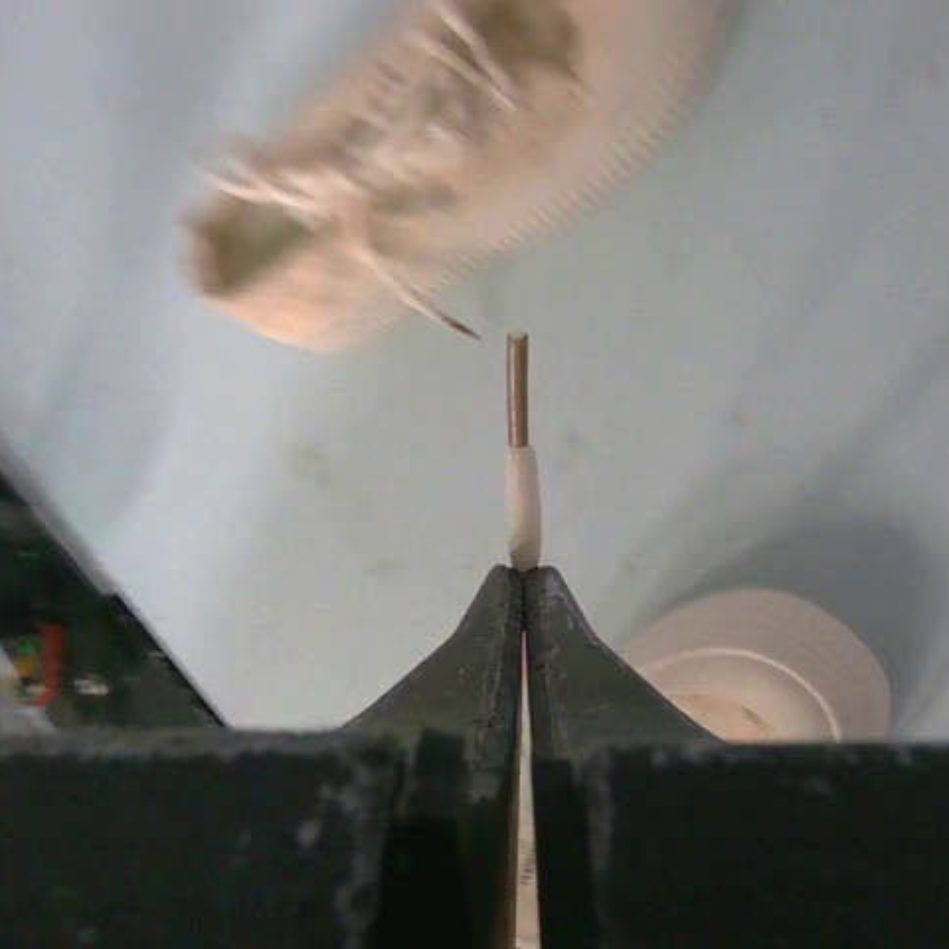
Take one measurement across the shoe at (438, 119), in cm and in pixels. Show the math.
Real size ≈ 9.5 cm
Edges: (367, 50), (549, 226)
Apparent size = √((549 − 367)² + (226 − 50)²) = 253 px
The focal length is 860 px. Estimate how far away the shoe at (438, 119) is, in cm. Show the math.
Depth = focal length × real size / apparent size = 860 × 9.5 / 253 = 32.3 cm
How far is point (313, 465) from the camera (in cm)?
43.5
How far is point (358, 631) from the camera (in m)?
0.434
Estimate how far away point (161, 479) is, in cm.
48.9
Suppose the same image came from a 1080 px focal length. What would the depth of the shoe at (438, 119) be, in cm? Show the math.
Depth = focal length × real size / apparent size = 1080 × 9.5 / 253 = 40.6 cm
